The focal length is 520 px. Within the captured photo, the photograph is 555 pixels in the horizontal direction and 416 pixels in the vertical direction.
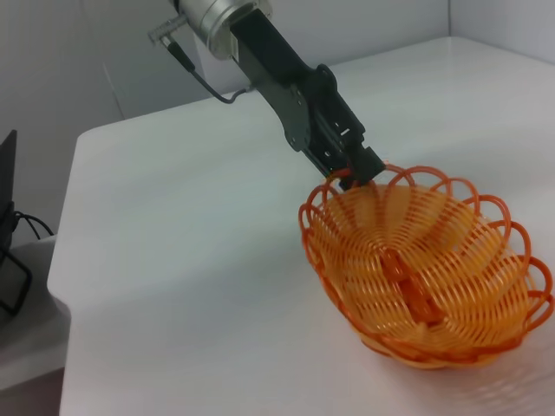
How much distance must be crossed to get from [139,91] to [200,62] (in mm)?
408

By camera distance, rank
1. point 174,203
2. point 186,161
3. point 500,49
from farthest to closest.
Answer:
point 500,49 → point 186,161 → point 174,203

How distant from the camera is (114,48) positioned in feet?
3.591

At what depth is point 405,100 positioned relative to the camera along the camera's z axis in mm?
631

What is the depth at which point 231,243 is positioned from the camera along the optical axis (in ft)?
1.392

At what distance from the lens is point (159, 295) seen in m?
0.381

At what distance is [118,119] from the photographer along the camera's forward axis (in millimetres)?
1173

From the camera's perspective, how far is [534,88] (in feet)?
1.916

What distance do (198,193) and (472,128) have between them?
0.915ft

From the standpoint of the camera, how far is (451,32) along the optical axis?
83.8cm

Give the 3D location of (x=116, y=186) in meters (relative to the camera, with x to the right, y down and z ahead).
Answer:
(-0.179, -0.024, 0.566)

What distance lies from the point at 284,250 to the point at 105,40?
86.0cm

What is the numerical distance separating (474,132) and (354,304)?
28.0 cm

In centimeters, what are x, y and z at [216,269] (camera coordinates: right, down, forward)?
(-5.0, 4.5, 39.6)

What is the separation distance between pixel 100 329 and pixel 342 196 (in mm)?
190

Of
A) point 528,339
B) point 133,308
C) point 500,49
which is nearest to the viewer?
point 528,339

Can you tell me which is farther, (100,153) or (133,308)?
(100,153)

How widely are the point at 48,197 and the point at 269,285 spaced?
3.347 ft

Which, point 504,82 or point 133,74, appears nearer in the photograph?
point 504,82

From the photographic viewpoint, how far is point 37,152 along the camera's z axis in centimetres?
117.9

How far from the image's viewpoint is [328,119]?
0.339 m

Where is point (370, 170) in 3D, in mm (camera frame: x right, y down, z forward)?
(60, -27, 362)

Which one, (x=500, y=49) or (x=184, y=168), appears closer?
(x=184, y=168)
